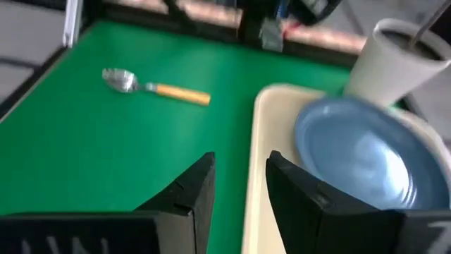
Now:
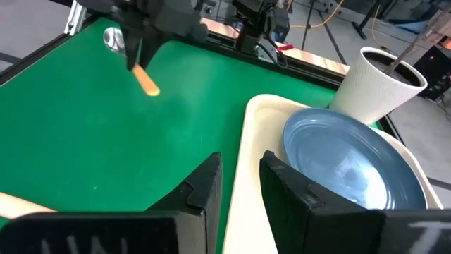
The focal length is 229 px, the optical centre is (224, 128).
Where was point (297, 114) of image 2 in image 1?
[309, 105]
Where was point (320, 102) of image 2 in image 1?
[335, 85]
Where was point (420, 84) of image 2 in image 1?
[444, 58]
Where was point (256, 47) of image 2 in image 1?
[261, 33]
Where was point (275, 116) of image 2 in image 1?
[286, 107]
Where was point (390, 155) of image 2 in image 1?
[412, 140]
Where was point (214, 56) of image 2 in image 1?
[218, 47]
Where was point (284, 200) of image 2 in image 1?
on the gripper
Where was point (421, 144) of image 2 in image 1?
[449, 109]
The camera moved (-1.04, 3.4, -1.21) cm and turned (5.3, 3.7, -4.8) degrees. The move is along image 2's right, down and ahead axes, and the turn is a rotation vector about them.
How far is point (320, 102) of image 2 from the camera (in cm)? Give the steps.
In image 1: (335, 85)
Lens distortion: small
With the camera's turn undone = (335, 85) rotated by (-5.3, -3.7, 4.8) degrees = (318, 116)
Shift in y = 116 - 102 = 14 px
Pixels from centre = 116 - 128 = -12 px
Depth = (focal length · move down - pixels from centre · move ahead) / shift = (229 · 3.4 - (-12) · (-1.21)) / 14 = (778.6 - 14.52) / 14 = 764.08 / 14 = 54.6 cm
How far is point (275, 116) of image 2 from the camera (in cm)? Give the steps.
In image 1: (286, 107)
Lens distortion: small
With the camera's turn undone = (286, 107) rotated by (-5.3, -3.7, 4.8) degrees = (271, 133)
Shift in y = 133 - 116 = 17 px
Pixels from centre = 133 - 128 = 5 px
Depth = (focal length · move down - pixels from centre · move ahead) / shift = (229 · 3.4 - 5 · (-1.21)) / 17 = (778.6 - (-6.05)) / 17 = 784.65 / 17 = 46.2 cm
